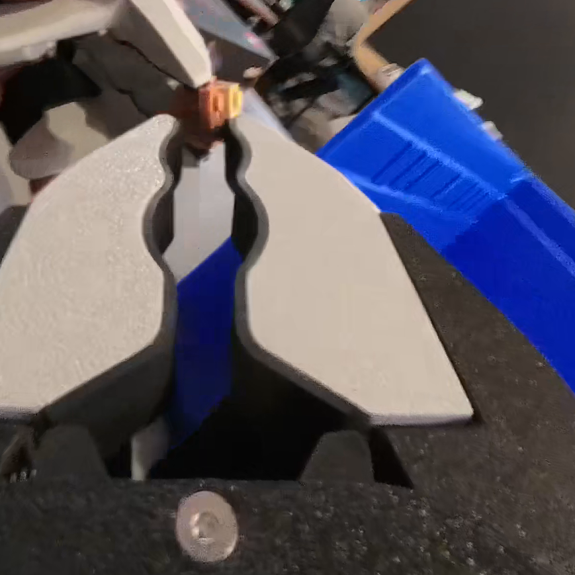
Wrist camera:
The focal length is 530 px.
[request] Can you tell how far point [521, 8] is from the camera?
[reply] approximately 21.5 inches
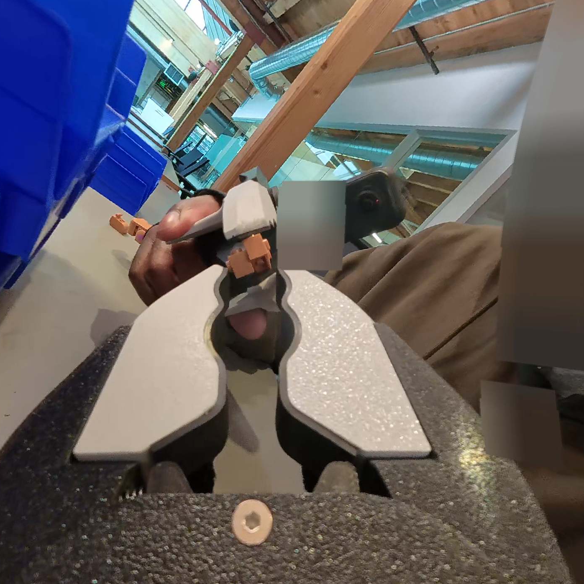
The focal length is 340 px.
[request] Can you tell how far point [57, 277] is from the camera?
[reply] approximately 10.0 inches
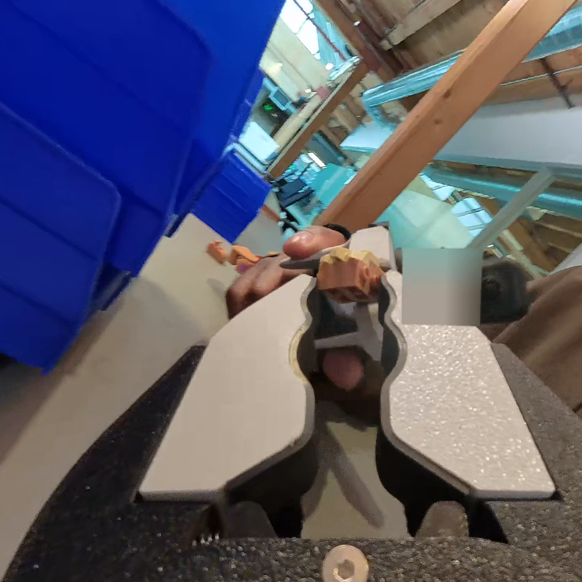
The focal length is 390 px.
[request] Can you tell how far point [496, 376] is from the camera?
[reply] approximately 3.1 inches
